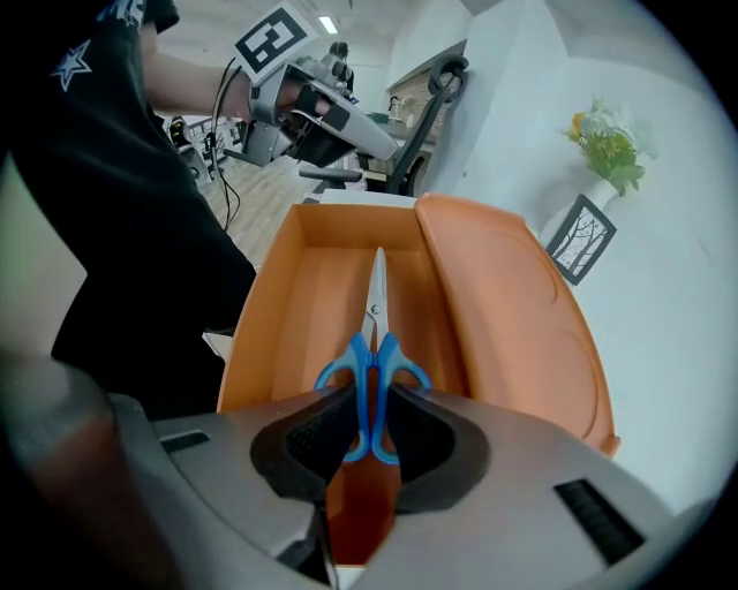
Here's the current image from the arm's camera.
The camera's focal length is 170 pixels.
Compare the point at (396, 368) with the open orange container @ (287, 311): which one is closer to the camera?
The point at (396, 368).
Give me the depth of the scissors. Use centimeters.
13.0 centimeters.
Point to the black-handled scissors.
I'd need a view that shows the black-handled scissors, and this one doesn't.
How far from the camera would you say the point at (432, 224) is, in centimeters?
15.4 centimeters.
